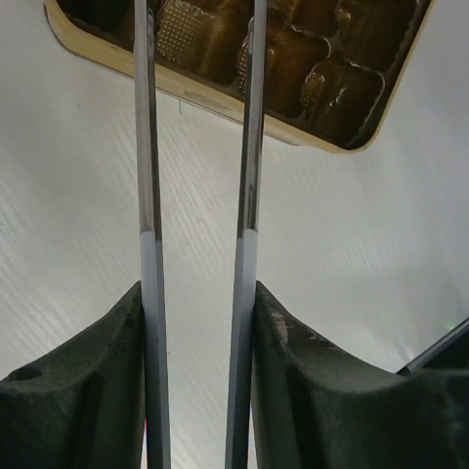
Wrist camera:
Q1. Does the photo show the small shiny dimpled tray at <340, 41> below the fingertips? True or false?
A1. false

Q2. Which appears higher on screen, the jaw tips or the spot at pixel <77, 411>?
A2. the jaw tips

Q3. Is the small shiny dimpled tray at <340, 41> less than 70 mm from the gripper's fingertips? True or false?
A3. false

